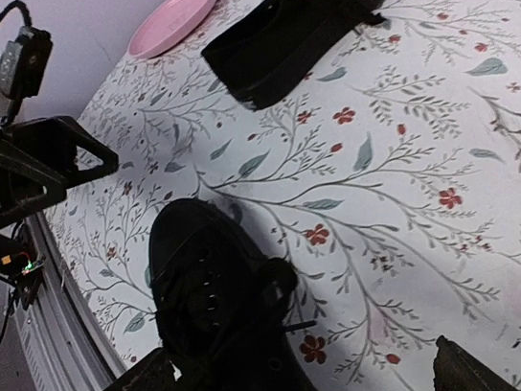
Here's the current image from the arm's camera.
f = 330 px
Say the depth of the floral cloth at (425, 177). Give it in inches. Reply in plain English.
The floral cloth appears at a camera distance of 7.8 in.
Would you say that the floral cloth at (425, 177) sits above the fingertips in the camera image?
Yes.
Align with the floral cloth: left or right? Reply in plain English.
The floral cloth is positioned to the gripper's right.
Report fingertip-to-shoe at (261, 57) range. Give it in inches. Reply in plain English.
The distance from the fingertips to the shoe at (261, 57) is 9.3 in.
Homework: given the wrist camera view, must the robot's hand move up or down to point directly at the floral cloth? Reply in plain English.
In the camera picture, the jaws need to travel toward the floral cloth by going up.
